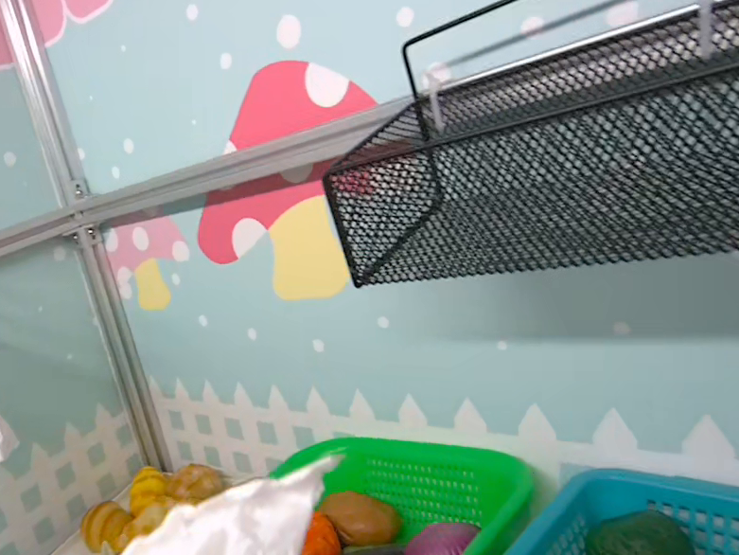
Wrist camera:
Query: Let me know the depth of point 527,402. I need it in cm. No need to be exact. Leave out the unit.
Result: 65
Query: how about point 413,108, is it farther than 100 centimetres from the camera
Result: Nope
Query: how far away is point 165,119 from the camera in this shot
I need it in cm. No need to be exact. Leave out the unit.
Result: 76
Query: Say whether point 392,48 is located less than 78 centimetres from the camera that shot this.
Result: Yep
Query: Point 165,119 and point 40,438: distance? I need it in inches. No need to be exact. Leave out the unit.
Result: 17
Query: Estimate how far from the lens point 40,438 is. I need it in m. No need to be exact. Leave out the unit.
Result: 0.79
